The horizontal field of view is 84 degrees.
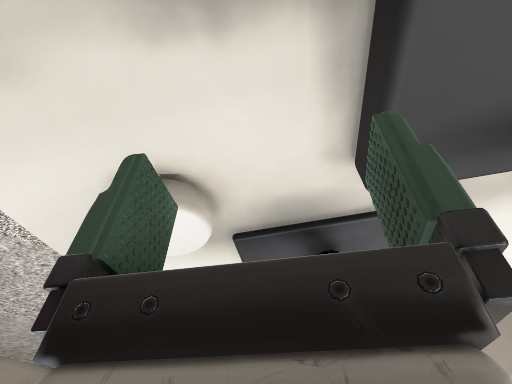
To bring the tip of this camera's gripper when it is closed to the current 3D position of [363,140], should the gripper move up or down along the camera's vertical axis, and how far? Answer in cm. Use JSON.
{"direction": "up", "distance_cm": 3.6}

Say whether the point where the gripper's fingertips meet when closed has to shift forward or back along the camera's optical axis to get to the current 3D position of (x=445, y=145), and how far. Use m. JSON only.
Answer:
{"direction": "forward", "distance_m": 0.104}

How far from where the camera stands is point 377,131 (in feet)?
0.350

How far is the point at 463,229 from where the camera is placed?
69mm

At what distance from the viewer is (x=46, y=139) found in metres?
0.258

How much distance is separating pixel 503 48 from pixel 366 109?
0.089 meters

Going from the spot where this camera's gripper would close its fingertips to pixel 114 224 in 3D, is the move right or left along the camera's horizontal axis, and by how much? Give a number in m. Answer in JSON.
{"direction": "left", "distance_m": 0.051}

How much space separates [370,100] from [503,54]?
8.2 centimetres

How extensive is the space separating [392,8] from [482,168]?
17.7cm

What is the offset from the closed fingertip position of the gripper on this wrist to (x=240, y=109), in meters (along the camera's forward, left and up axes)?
(0.120, 0.016, 0.061)

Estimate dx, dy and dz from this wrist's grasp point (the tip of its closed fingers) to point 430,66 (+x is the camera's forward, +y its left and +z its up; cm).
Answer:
(5.2, -11.0, 6.9)

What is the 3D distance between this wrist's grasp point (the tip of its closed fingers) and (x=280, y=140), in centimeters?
15.6

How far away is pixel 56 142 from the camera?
10.26 inches

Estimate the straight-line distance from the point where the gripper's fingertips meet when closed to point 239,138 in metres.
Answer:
0.150

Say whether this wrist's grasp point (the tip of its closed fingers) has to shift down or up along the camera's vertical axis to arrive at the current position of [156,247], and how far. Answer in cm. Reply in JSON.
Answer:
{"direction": "down", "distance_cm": 3.5}

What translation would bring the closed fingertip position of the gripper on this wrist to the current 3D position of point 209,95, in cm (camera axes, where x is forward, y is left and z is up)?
(10.8, 4.1, 6.9)

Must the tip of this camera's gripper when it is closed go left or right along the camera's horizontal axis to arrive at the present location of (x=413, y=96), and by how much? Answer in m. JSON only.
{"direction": "right", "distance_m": 0.107}

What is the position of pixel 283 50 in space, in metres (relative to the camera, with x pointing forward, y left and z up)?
(0.217, -0.021, 0.107)

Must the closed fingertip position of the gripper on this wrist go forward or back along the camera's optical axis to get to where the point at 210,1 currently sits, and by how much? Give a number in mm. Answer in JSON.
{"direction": "forward", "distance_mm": 59}

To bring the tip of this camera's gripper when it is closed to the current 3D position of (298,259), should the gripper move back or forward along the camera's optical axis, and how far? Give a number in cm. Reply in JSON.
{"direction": "back", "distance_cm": 6.4}
